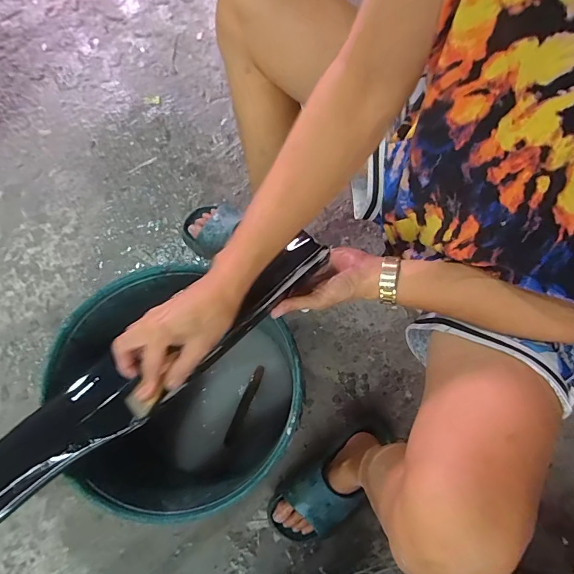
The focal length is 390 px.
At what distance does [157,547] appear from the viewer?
0.690 metres

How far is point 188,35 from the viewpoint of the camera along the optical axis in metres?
1.040

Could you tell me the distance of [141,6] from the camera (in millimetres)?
1070

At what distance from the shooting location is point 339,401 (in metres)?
0.746

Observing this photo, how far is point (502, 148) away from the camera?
0.307m

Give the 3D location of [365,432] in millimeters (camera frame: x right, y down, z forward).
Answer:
(146, 270, 684)

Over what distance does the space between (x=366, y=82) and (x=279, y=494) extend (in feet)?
2.130

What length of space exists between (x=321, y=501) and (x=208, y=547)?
9.36 inches

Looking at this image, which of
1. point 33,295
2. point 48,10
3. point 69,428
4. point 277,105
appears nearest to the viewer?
point 69,428

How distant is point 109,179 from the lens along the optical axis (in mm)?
933

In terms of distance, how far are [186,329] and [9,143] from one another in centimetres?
87.7

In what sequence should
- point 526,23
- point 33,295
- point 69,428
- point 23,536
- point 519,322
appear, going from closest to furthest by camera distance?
point 526,23, point 519,322, point 69,428, point 23,536, point 33,295

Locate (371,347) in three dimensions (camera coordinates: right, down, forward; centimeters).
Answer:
(17.6, 12.6, 78.0)

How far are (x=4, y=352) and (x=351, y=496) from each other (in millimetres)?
743

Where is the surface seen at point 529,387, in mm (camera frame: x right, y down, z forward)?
(219, 91, 328)

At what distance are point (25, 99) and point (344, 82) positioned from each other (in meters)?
0.975

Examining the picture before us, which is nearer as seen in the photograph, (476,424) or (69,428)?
(476,424)

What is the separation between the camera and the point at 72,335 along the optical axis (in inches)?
19.83

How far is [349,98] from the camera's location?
1.120 feet

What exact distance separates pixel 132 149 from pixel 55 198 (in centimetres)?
20.2

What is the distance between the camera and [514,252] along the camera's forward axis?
34.4 centimetres

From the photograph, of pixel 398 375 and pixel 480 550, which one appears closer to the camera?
pixel 480 550

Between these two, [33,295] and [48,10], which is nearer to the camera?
[33,295]
